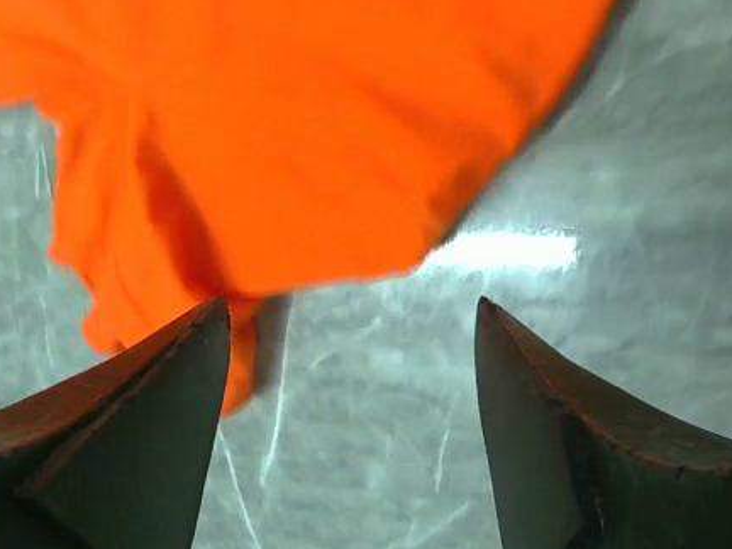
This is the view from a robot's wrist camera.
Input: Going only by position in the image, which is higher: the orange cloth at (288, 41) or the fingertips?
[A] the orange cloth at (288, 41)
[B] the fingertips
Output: A
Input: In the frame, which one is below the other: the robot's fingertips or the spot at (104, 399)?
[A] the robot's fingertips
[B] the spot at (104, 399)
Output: B
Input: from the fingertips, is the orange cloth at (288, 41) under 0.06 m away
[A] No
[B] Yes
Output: A
